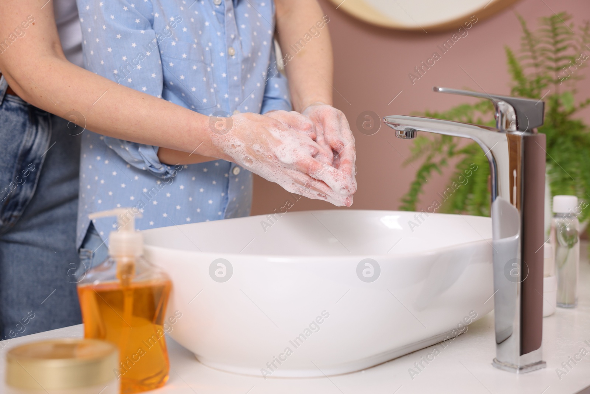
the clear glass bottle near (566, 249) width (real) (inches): 1.2
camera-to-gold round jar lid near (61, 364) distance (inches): 21.2
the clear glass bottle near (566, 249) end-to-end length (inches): 5.7
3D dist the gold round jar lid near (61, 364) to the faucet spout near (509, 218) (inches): 16.4
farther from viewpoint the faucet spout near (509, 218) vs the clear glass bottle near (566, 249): clear glass bottle
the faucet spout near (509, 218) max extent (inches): 10.3
